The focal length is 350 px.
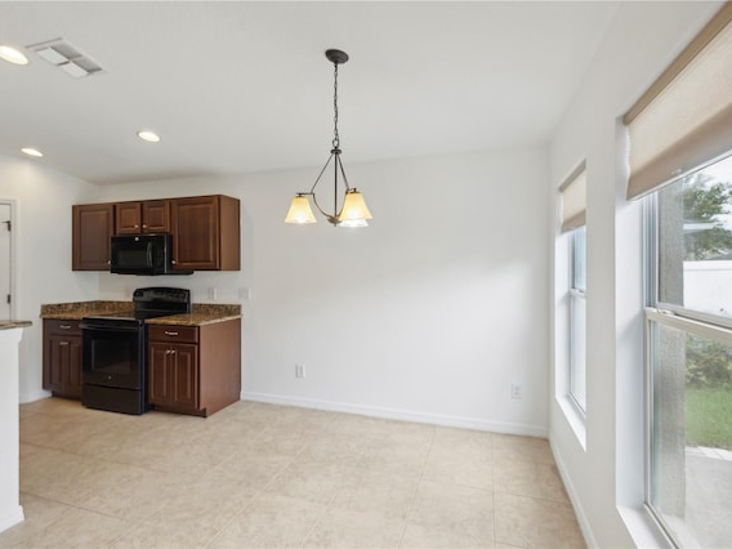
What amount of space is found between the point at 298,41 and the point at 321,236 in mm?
1989

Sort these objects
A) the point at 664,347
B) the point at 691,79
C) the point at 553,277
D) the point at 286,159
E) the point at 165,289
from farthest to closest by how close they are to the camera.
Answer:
the point at 165,289
the point at 286,159
the point at 553,277
the point at 664,347
the point at 691,79

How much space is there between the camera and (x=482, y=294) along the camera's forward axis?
318 centimetres

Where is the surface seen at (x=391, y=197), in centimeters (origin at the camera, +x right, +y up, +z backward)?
(24, 75, -343)

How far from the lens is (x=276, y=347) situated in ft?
12.6

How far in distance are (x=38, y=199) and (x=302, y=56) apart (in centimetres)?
395

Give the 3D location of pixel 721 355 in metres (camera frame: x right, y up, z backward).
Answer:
(1.05, -0.24, -1.04)

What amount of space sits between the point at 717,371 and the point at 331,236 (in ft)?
9.91

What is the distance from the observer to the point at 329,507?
216cm

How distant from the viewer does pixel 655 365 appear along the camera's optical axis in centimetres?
140

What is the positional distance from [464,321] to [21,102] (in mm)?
3981

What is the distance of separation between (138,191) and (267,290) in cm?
217

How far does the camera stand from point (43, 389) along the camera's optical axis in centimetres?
404

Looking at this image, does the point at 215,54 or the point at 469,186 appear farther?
the point at 469,186

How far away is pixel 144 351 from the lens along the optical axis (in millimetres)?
3547

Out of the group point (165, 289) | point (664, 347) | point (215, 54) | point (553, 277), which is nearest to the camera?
point (664, 347)

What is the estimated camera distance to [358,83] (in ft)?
7.25

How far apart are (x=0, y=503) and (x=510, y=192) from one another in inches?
158

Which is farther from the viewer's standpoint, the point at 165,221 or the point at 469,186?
the point at 165,221

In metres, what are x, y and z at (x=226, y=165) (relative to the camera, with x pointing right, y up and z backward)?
(-1.48, 1.15, -3.73)

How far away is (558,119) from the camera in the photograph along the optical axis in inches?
101

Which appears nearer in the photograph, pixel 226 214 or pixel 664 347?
pixel 664 347

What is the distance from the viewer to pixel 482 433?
10.3 feet
